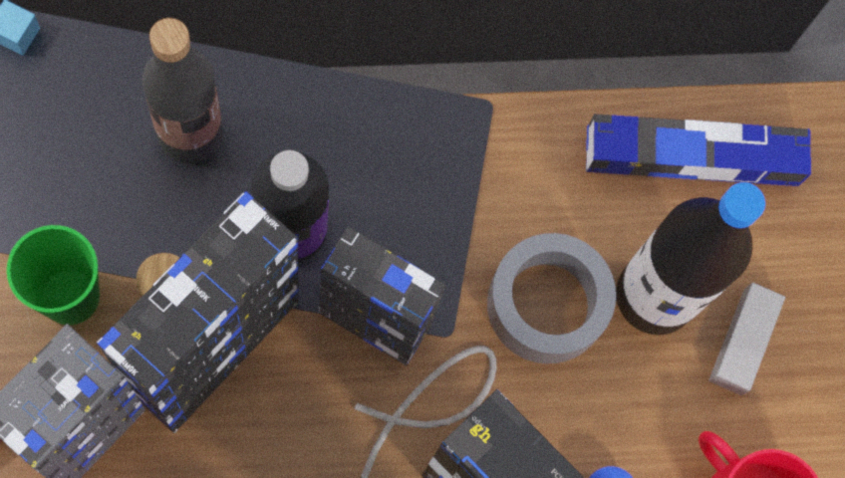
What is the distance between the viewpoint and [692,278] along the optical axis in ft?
4.080

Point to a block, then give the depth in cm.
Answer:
(746,339), 140.3 cm

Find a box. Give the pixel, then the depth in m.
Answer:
[378,296], 1.244 m

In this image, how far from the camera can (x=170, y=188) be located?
1429 mm

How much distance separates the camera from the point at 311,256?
1419mm

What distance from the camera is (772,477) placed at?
1398 millimetres

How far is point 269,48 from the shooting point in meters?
2.192

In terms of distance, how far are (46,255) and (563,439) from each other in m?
0.482

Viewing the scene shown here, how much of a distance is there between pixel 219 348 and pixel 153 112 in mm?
218

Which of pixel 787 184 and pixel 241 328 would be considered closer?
pixel 241 328

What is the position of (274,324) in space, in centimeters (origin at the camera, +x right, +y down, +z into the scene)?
(-13.1, 7.6, 138.9)

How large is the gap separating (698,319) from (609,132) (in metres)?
0.189

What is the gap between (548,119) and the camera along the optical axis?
4.841 feet

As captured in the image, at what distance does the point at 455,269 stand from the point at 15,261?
389 mm

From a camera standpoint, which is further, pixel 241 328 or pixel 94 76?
pixel 94 76

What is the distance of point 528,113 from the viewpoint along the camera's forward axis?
147.6cm

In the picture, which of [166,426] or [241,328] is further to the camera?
[166,426]

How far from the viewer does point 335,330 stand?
1409 mm

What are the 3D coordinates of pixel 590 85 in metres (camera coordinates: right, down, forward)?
(0.246, -0.226, 2.300)
